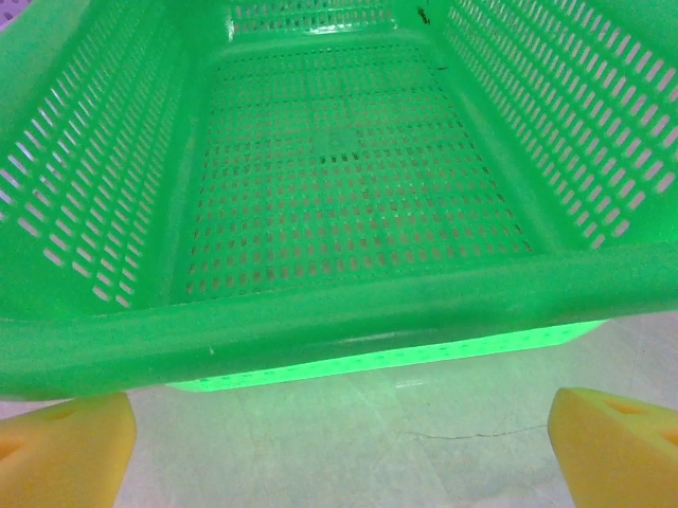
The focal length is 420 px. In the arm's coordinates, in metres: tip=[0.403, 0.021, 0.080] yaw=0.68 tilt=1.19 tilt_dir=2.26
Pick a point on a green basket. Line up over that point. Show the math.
Green basket: at (317, 307)
Spot straight below the gripper: (340, 412)
Error right in the picture ≈ -0.003 m
Error up in the picture ≈ 0.008 m
Picture right, in the arm's axes = (cos(yaw), sin(yaw)) = (cos(0.68), sin(0.68)) = (0.778, 0.629)
Picture up, in the arm's axes = (-sin(yaw), cos(yaw)) = (-0.629, 0.778)
Move = error right × picture right + error up × picture up = -0.003 × (0.778, 0.629) + 0.008 × (-0.629, 0.778) = (-0.007, 0.004) m
New position = tip + move = (0.403, 0.021) + (-0.007, 0.004) = (0.396, 0.025) m
Distance to move = √((-0.007)² + 0.004²) = 0.008 m
Lined up before the move (within 0.02 m)? 0.008 < 0.02, so yes
